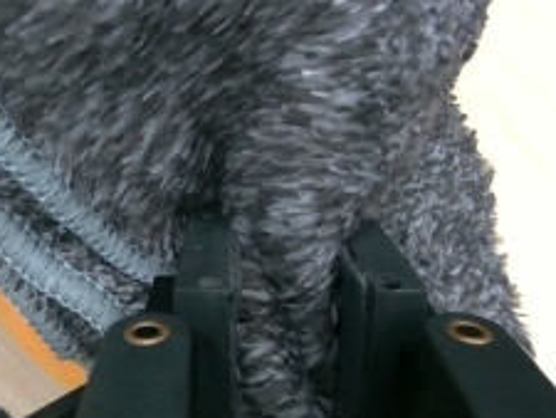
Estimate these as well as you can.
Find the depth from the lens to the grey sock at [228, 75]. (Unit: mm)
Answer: 84 mm
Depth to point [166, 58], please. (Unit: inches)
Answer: 3.1 in
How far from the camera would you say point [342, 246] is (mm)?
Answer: 89 mm
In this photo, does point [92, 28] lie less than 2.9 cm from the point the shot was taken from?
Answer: nope
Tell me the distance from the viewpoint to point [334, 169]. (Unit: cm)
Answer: 8.7 cm
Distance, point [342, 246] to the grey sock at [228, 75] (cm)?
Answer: 3.3 cm
